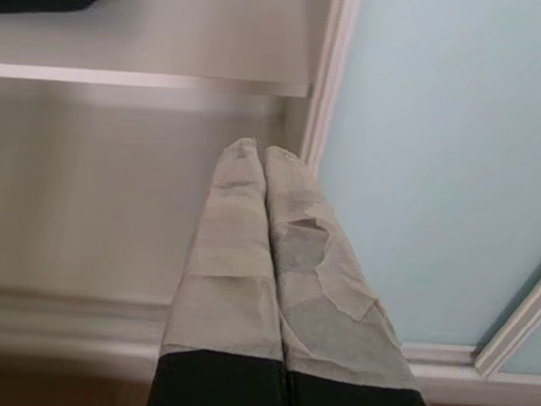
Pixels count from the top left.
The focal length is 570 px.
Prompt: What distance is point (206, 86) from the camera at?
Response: 0.622 m

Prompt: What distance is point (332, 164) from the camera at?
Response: 0.617 m

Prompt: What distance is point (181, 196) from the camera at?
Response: 1.079 m

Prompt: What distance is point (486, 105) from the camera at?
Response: 0.560 m

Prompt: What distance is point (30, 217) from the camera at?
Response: 1.008 m

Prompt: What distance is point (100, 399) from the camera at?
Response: 0.900 m

